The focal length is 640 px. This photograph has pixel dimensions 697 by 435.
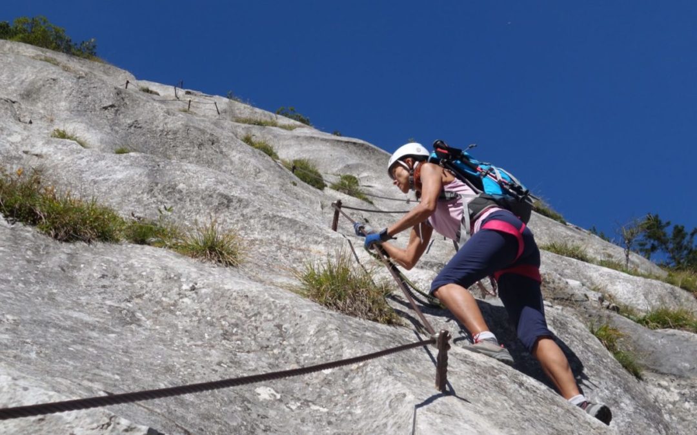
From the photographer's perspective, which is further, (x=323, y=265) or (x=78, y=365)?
(x=323, y=265)

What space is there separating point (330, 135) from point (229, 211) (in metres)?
17.8

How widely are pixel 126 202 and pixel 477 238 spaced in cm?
517

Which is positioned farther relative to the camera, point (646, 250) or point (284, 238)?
point (646, 250)

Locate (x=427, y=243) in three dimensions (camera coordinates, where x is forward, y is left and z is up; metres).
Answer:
(7.71, -0.95, -0.32)

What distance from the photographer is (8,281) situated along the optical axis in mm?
5652

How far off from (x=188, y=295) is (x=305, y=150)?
1755cm

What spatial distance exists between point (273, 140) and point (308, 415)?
20.0 m

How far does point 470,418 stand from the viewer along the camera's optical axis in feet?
15.3

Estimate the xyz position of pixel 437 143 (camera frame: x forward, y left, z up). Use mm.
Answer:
(6980, -965, 807)

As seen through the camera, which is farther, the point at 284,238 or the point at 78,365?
the point at 284,238

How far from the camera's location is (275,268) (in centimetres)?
810

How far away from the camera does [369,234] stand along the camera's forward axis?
8125 millimetres

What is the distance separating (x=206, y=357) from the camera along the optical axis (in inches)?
206

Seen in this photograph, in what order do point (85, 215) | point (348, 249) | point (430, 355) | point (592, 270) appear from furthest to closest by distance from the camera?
point (592, 270) > point (348, 249) > point (85, 215) > point (430, 355)

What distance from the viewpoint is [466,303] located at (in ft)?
20.4

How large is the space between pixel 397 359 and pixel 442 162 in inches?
95.5

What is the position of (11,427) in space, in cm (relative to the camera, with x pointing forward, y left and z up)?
(312, 164, -102)

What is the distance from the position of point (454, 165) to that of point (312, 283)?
6.53ft

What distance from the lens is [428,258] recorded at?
36.0 feet

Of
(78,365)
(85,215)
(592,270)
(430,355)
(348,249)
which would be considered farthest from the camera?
(592,270)

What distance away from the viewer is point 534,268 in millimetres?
6668

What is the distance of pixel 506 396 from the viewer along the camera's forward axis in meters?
5.56
